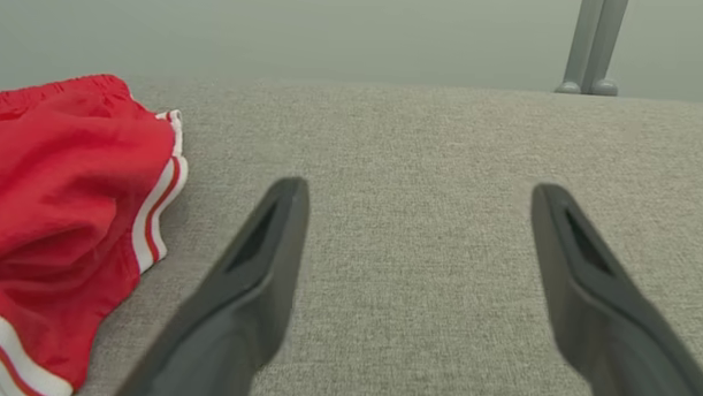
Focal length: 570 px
Camera distance of the spot at pixel (513, 231), in cm? A rough figure will do. Spell it out.
Answer:
Twenty-nine centimetres.
How far do you reckon the spot at pixel (695, 389) is from the spot at pixel (293, 389), in cm? A rough figure will do. Spell it out.
Answer:
Seventeen centimetres.
How far away does the spot at pixel (556, 139) sit from the point where this was shot, in cm? A rough figure will do. Spell it out.
Answer:
Thirty-seven centimetres.
